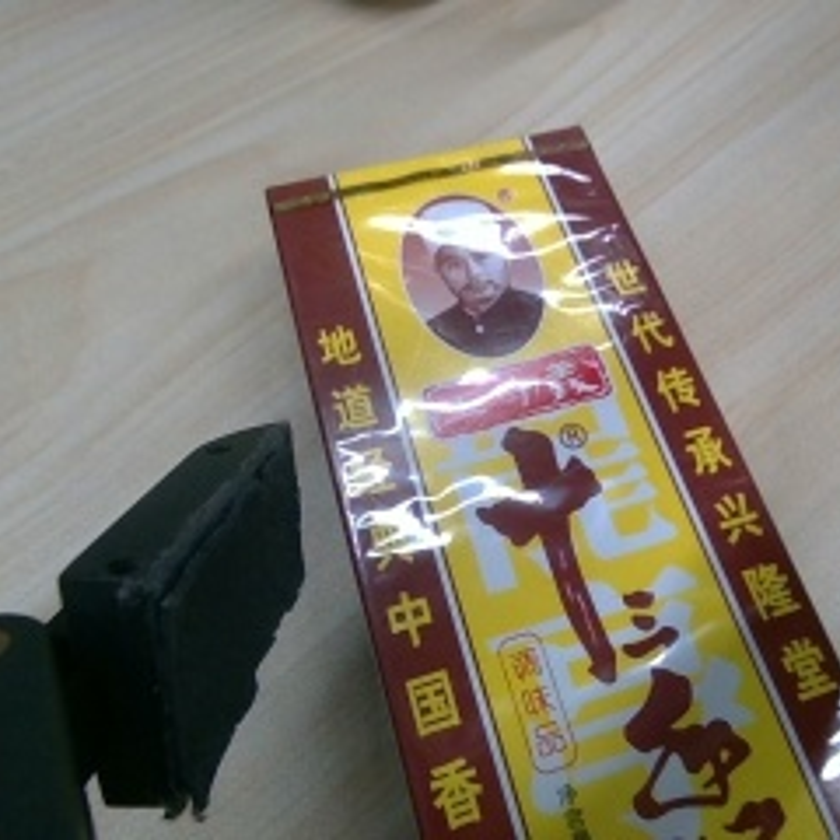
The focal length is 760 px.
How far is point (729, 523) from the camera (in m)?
0.109
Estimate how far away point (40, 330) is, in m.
0.144
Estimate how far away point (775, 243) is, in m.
0.164
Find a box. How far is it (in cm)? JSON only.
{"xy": [624, 705], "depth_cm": 9.7}
